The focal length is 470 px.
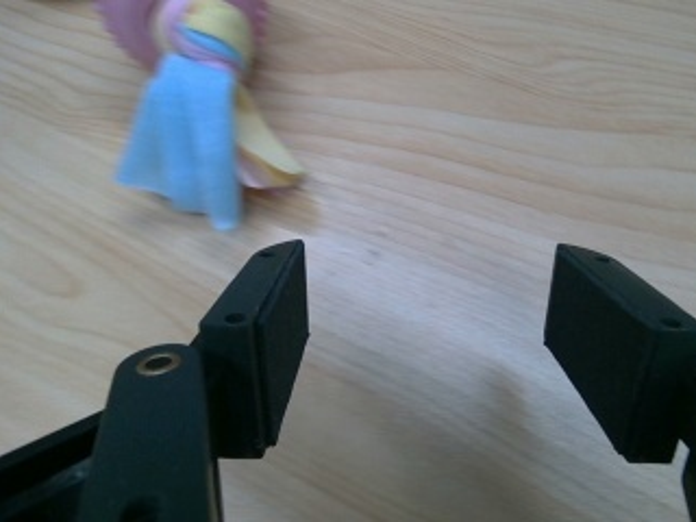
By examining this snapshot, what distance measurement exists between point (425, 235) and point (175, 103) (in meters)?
0.08

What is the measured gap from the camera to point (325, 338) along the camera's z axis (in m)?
0.13

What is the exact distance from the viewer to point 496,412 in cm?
11.4

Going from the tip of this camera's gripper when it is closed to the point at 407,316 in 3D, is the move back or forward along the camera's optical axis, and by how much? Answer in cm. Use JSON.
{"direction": "forward", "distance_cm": 1.9}

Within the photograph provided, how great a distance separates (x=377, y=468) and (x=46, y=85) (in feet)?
0.62

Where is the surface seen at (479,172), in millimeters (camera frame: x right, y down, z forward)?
(44, -29, 153)

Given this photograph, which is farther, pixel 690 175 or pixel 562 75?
pixel 562 75

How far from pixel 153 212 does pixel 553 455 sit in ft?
0.45

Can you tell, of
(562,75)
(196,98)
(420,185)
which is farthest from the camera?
(562,75)

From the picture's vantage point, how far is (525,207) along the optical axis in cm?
14.5

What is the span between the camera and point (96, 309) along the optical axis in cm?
14.0

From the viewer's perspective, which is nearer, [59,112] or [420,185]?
[420,185]

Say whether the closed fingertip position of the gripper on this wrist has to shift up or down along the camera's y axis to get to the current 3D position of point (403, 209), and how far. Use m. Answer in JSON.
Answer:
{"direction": "up", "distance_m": 0.023}

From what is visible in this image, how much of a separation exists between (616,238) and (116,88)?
188 mm

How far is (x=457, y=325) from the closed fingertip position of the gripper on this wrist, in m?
0.02

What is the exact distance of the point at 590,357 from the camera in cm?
8.2

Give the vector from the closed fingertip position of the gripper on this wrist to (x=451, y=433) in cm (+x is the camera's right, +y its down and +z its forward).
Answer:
(0.7, 3.6, 0.2)

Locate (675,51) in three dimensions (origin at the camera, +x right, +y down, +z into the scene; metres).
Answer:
(0.130, -0.083, 0.175)

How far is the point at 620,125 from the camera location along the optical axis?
15.9 cm

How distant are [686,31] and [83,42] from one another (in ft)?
0.81

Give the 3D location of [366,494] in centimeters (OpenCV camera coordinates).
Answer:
(0.5, 5.4, 10.8)

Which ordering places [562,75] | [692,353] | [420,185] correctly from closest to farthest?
1. [692,353]
2. [420,185]
3. [562,75]

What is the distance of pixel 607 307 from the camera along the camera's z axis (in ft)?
0.25

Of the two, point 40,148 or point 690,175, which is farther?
point 40,148

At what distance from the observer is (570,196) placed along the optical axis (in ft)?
0.48

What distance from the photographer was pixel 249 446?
0.07 meters

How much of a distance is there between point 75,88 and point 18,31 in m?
0.05
